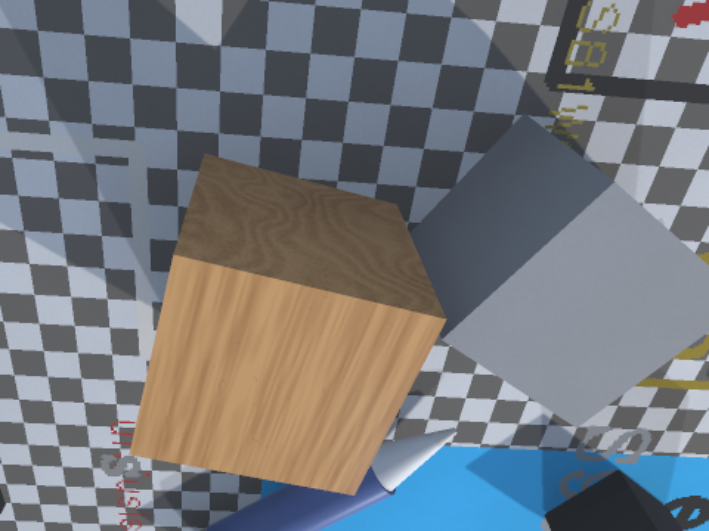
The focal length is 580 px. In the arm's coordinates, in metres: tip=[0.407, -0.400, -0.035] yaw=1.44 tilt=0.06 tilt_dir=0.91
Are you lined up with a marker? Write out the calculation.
Marker: at (330, 506)
Spot straight below the gripper: (355, 401)
Offset right in the picture ≈ 0.000 m
Offset up in the picture ≈ -0.067 m
Picture right, in the arm's axes = (cos(yaw), sin(yaw)) = (cos(1.44), sin(1.44)) = (0.130, 0.991)
Picture up, in the arm's axes = (-sin(yaw), cos(yaw)) = (-0.991, 0.130)
Move = offset right × picture right + offset up × picture up = 0.000 × (0.130, 0.991) + (-0.067) × (-0.991, 0.130) = (0.066, -0.009) m
New position = tip + move = (0.407, -0.400) + (0.066, -0.009) = (0.473, -0.409) m
Length of the move = √(0.066² + (-0.009)²) = 0.067 m
Lined up (within 0.02 m)? 0.067 ≥ 0.02, so no
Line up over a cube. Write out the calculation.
Cube: at (285, 331)
Spot straight below the gripper: (355, 401)
Offset right in the picture ≈ -0.012 m
Offset up in the picture ≈ 0.015 m
Picture right, in the arm's axes = (cos(yaw), sin(yaw)) = (cos(1.44), sin(1.44)) = (0.130, 0.991)
Picture up, in the arm's axes = (-sin(yaw), cos(yaw)) = (-0.991, 0.130)
Move = offset right × picture right + offset up × picture up = -0.012 × (0.130, 0.991) + 0.015 × (-0.991, 0.130) = (-0.016, -0.010) m
New position = tip + move = (0.407, -0.400) + (-0.016, -0.010) = (0.391, -0.410) m
Length of the move = √((-0.016)² + (-0.010)²) = 0.019 m
Lined up before moving (within 0.02 m)? 0.019 < 0.02, so yes
